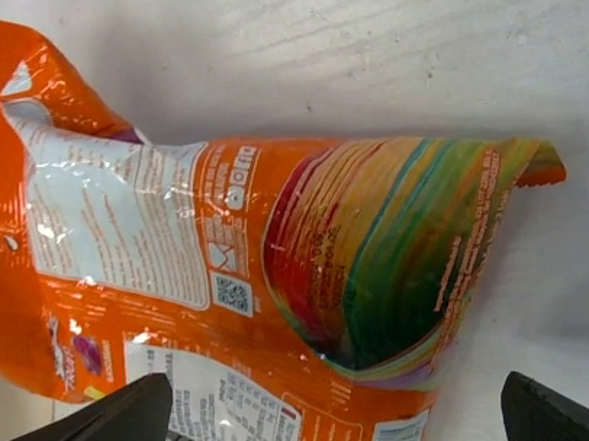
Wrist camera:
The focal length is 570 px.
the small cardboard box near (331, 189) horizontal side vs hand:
not found
